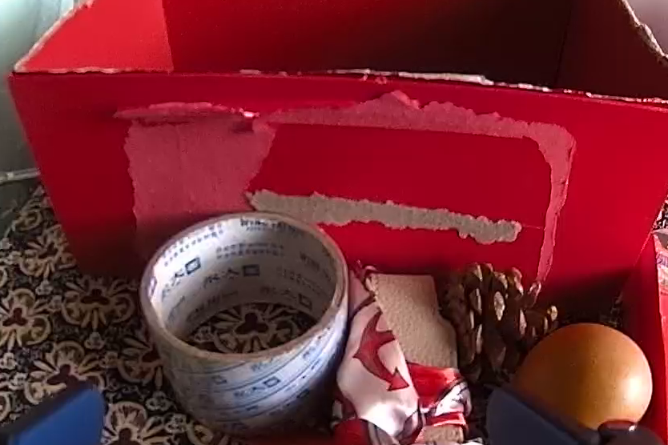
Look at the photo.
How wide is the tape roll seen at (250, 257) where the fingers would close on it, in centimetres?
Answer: I'd estimate 7.7 cm.
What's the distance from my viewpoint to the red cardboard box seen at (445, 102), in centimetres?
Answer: The camera is 21.6 cm from the red cardboard box seen at (445, 102).
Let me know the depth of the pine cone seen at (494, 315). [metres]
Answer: Roughly 0.238 m from the viewpoint.
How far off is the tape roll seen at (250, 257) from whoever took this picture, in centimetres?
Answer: 28.4 cm.
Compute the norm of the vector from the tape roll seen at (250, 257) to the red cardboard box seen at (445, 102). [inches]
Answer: About 4.7 in, straight-line.
